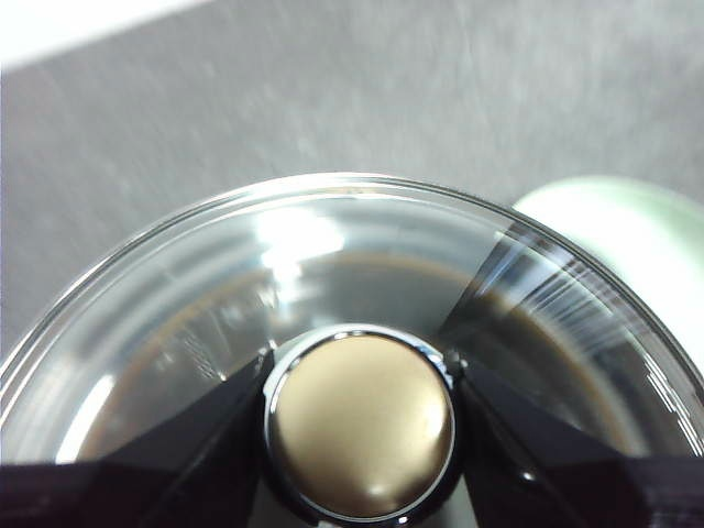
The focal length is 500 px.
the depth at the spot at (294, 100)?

About 50.3 cm.

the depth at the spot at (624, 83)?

About 53.0 cm.

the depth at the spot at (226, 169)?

About 44.3 cm.

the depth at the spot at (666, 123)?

About 49.1 cm.

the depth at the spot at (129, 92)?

About 50.1 cm.

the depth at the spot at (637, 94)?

About 51.9 cm.

